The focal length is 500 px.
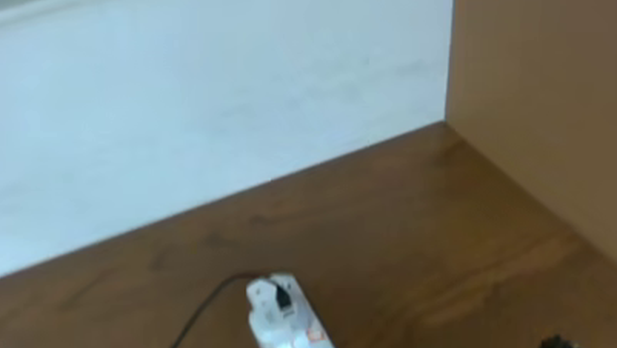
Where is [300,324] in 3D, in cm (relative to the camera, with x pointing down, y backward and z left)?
(17.6, -57.8, 0.9)

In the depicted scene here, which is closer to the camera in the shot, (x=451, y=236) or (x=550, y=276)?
(x=550, y=276)

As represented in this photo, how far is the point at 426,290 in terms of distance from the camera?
654mm

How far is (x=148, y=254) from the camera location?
2.452ft

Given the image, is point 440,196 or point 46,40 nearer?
point 46,40

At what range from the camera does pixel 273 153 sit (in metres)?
0.829

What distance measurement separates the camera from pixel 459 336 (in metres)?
0.600

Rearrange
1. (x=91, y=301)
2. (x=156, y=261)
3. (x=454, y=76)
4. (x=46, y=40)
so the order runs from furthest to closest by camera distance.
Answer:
(x=454, y=76) → (x=156, y=261) → (x=91, y=301) → (x=46, y=40)

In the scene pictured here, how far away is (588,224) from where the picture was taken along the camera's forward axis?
2.221 ft

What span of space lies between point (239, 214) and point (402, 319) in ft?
1.011

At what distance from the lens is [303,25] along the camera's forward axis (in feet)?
2.379

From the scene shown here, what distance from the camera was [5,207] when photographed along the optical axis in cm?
67.0

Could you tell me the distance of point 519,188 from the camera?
78.0cm

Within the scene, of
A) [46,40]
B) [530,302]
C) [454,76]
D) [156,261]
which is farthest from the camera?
[454,76]

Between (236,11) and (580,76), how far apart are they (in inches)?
16.79

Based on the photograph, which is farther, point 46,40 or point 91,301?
point 91,301

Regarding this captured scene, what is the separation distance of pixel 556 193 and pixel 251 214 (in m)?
0.439

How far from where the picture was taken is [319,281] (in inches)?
26.79

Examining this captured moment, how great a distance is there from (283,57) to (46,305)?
19.72 inches

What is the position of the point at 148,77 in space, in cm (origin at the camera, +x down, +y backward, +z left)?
(-12.9, -66.5, 21.5)

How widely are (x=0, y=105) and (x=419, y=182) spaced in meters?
0.606

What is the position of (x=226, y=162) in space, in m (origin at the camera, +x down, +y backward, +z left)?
(-0.018, -0.797, 0.131)

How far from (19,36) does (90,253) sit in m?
0.345
